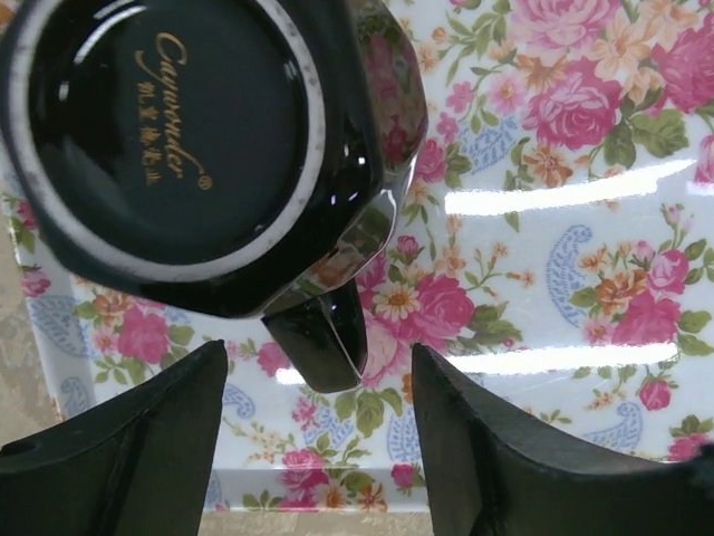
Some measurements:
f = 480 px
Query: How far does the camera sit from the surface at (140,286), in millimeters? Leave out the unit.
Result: 76
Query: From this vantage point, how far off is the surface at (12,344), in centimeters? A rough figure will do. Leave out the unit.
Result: 21
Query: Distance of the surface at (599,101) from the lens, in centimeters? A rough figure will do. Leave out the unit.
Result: 17
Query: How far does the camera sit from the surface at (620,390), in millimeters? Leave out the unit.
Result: 194
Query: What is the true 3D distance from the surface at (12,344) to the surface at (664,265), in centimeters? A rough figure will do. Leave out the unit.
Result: 28
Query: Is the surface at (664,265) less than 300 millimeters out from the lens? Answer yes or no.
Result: yes
